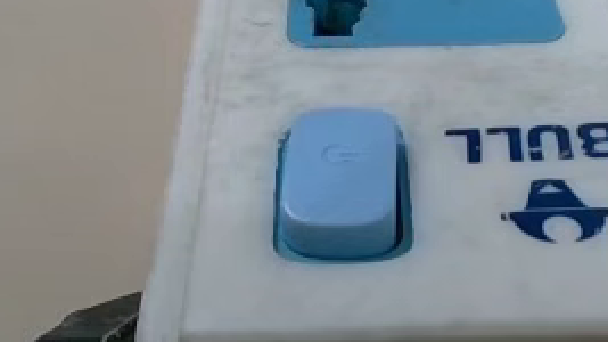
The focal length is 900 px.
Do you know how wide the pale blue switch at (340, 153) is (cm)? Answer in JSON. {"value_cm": 1.1}
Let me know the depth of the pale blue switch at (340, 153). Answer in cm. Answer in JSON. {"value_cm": 8.5}
